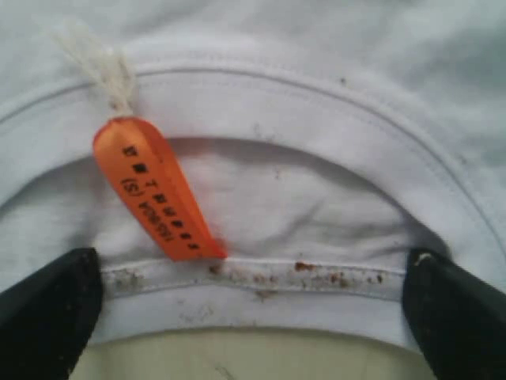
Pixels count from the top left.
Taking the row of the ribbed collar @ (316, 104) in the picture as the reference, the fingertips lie below it.
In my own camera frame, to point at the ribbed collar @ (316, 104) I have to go up.
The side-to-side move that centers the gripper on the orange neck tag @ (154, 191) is 3 cm to the left.
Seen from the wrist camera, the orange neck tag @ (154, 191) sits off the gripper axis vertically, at 3 cm up.
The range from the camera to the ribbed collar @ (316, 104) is 10 cm.
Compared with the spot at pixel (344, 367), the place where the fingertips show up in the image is higher.
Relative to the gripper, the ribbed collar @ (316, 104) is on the right.
